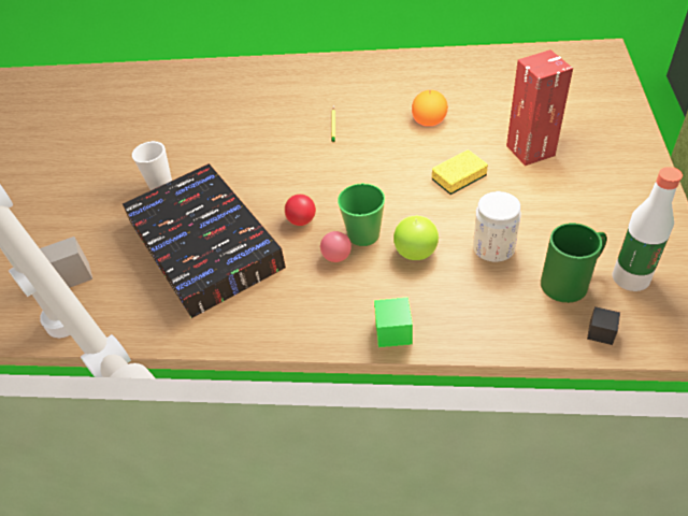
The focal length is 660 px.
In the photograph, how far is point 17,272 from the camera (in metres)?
1.036

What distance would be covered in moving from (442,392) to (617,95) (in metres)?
1.201

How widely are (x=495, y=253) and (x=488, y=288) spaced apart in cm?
6.5

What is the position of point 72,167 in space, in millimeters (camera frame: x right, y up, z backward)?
(-615, 206, -1471)

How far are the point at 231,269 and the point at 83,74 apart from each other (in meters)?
0.921

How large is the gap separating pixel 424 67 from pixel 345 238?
2.093 feet

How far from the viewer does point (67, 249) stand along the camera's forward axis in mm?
1187

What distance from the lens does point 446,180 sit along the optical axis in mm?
1298

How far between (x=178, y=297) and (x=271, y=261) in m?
0.177

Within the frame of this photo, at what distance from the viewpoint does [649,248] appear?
1.047 metres

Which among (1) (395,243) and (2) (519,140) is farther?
(2) (519,140)

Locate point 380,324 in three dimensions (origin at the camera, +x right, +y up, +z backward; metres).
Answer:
(0.057, -0.105, -1.048)

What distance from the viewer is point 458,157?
4.393ft

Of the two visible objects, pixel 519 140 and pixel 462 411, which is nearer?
pixel 462 411

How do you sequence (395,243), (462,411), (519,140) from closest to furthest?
1. (462,411)
2. (395,243)
3. (519,140)

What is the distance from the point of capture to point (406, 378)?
2.009 metres

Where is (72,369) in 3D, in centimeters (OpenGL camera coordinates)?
(-88.7, -36.4, -212.1)

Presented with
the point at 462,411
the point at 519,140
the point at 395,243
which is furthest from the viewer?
the point at 519,140

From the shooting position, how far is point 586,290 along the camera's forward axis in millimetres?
1113

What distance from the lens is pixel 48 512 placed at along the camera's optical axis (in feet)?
2.417

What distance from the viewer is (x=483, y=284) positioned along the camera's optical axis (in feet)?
3.797

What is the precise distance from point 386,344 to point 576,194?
1.654ft
